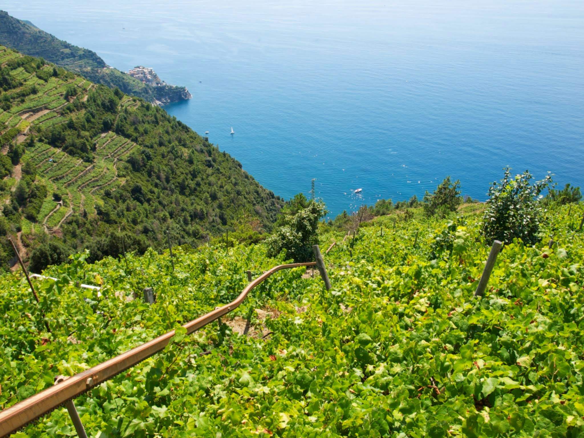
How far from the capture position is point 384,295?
443cm

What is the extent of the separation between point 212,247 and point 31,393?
34.6 feet

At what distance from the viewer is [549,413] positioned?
2174mm

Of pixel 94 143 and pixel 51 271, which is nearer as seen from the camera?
pixel 51 271

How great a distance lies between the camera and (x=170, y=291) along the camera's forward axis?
6566 mm

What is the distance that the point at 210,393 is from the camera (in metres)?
2.88

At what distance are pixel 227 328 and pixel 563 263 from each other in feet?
14.7

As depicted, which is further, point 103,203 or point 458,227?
point 103,203

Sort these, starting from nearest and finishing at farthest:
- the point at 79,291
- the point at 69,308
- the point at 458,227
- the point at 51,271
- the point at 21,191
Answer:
1. the point at 69,308
2. the point at 79,291
3. the point at 458,227
4. the point at 51,271
5. the point at 21,191

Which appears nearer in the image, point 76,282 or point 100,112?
point 76,282

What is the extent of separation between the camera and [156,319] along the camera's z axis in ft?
12.5

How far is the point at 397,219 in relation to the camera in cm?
3716

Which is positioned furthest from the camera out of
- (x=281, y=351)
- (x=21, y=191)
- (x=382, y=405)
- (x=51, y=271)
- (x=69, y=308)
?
(x=21, y=191)

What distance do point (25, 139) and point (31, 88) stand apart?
1691 cm

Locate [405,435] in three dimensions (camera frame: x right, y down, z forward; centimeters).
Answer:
(72, 137, 225)

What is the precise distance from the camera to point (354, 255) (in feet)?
37.7

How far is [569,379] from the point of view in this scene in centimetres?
250

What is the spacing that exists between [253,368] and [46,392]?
1.84m

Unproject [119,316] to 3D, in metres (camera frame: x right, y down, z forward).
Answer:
(-2.10, 1.19, 4.30)

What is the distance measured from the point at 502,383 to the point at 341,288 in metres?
2.67

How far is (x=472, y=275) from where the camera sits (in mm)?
4562

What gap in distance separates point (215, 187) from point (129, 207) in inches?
678

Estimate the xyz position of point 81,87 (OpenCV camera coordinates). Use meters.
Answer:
(-45.55, -28.44, 76.69)
